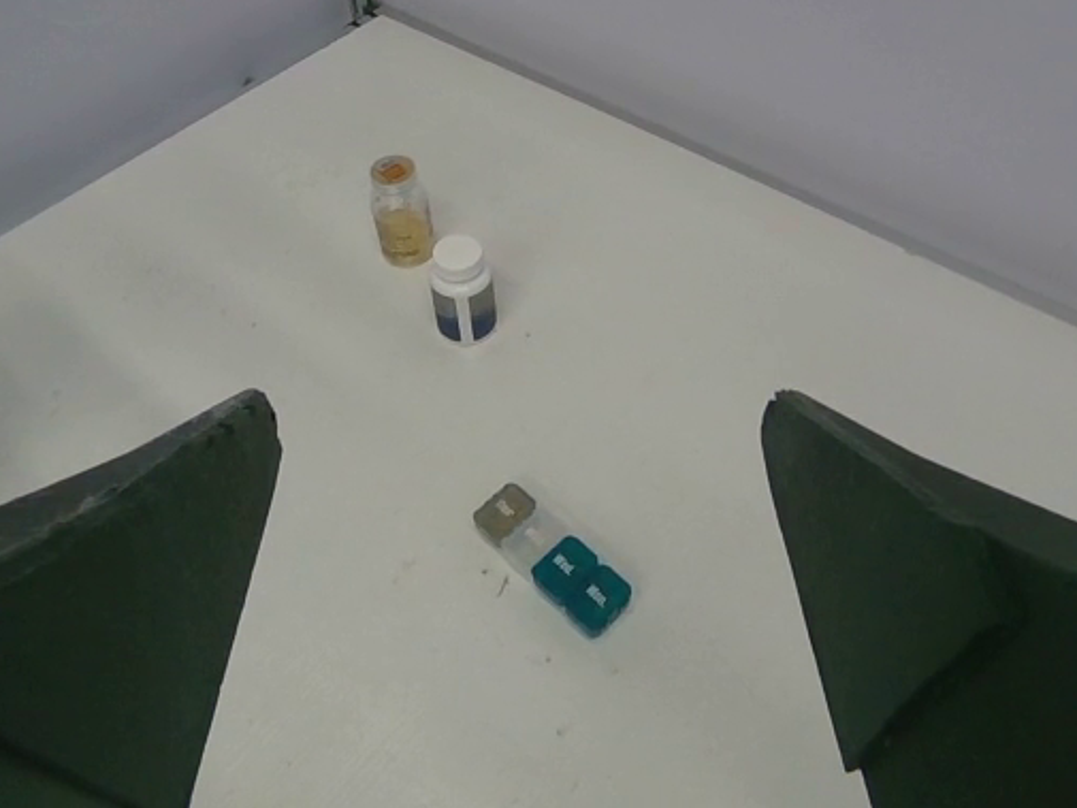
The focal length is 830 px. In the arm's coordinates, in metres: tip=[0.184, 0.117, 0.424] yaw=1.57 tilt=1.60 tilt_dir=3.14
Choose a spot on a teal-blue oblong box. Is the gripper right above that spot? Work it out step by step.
Teal-blue oblong box: pixel (604, 593)
Going straight down, the gripper lands: below the picture
Error right in the picture ~ 0.033 m
Error up in the picture ~ 0.122 m
Picture right, in the arm's axes = (cos(yaw), sin(yaw)) = (cos(1.57), sin(1.57)) = (0.001, 1.000)
Picture up, in the arm's axes = (-sin(yaw), cos(yaw)) = (-1.000, 0.001)
Move = error right * picture right + error up * picture up = 0.033 * (0.001, 1.000) + 0.122 * (-1.000, 0.001) = (-0.122, 0.033) m
New position = tip + move = (0.184, 0.117) + (-0.122, 0.033) = (0.062, 0.150) m
Length of the move = sqrt((-0.122)**2 + 0.033**2) = 0.126 m
Lined up (within 0.02 m)? 0.126 >= 0.02, so no
